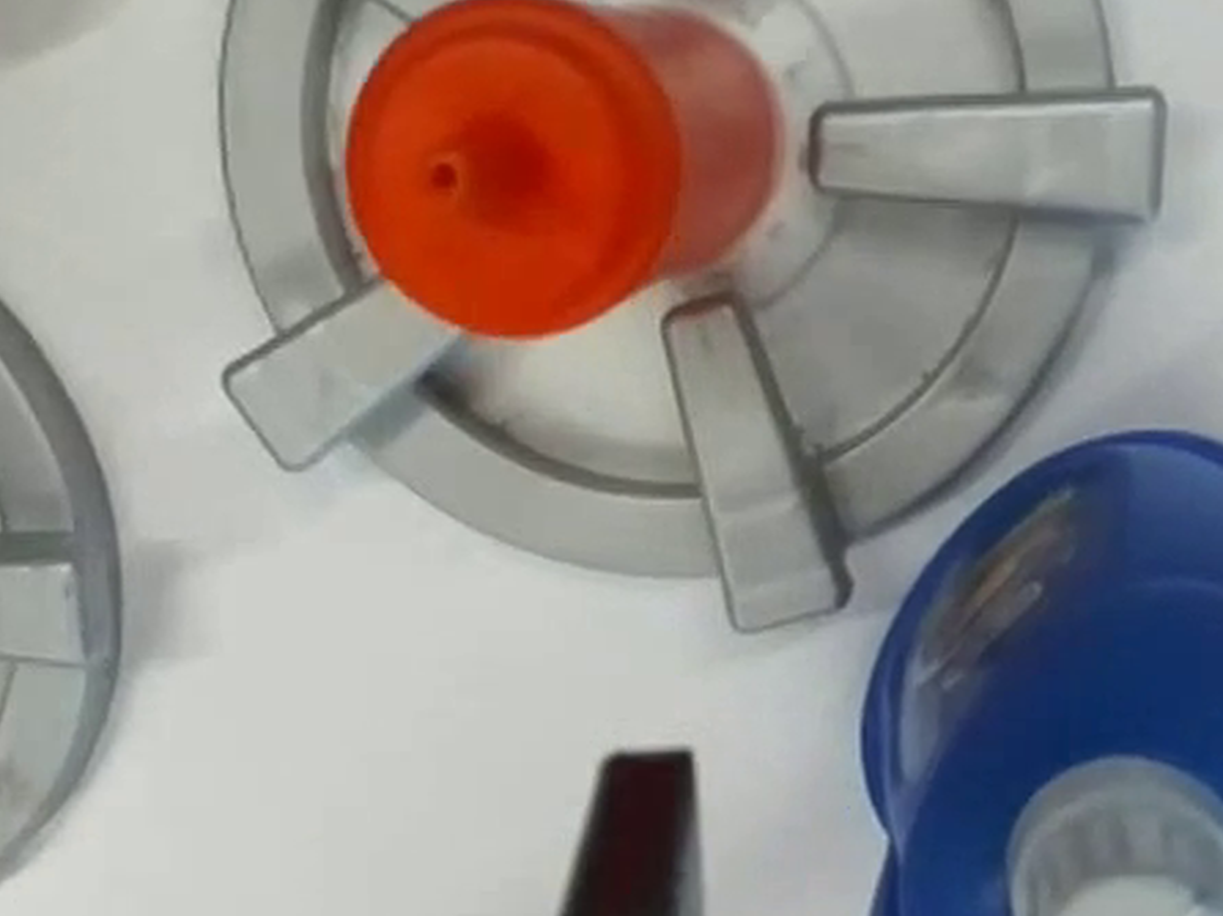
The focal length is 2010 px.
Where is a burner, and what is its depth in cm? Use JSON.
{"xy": [922, 152], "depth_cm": 27.8}
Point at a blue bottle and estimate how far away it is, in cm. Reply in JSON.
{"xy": [1114, 692], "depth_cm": 21.8}
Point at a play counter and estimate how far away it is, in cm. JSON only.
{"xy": [374, 719], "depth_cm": 32.2}
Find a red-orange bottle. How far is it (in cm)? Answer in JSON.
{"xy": [552, 171], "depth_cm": 20.3}
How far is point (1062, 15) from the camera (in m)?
0.284
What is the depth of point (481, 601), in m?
0.316
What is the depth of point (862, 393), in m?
0.303
